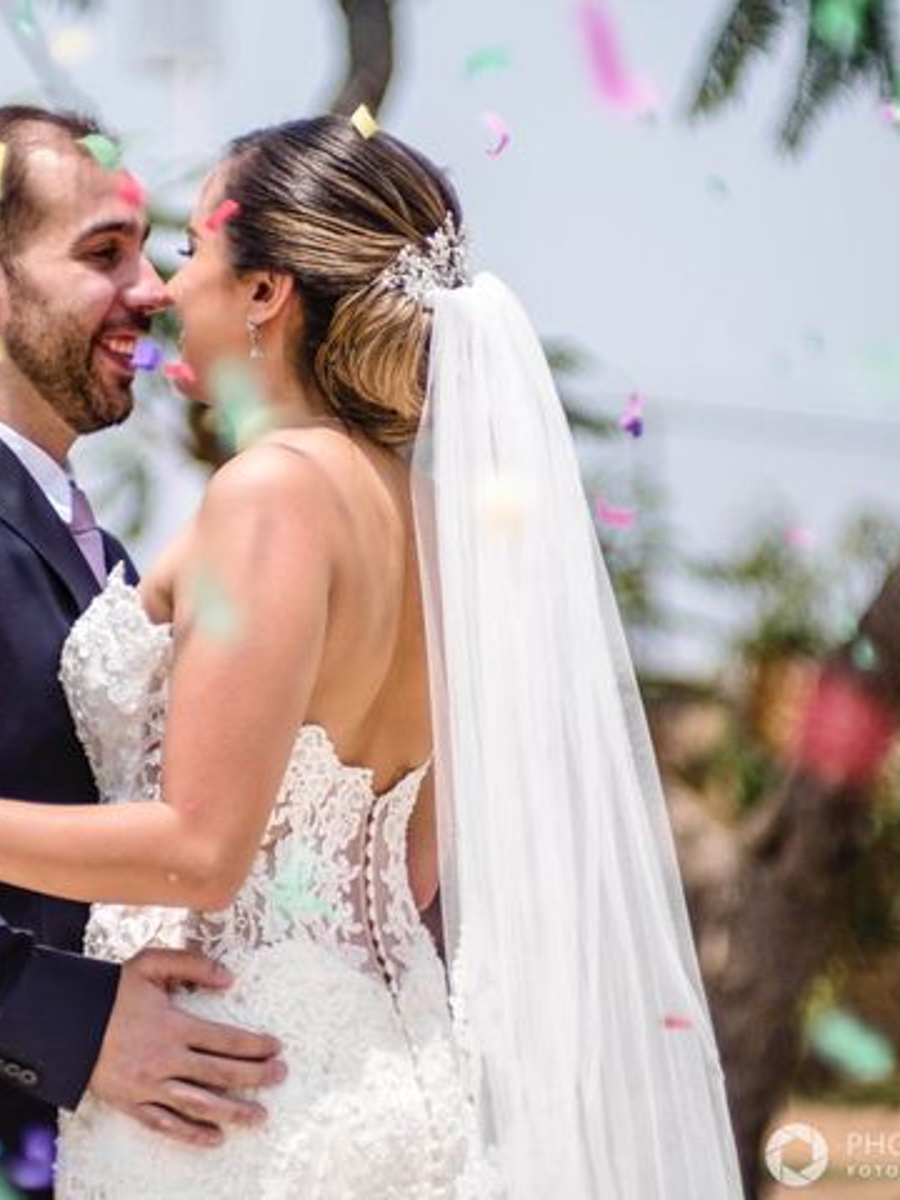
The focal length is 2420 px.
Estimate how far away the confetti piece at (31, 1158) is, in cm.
296.6
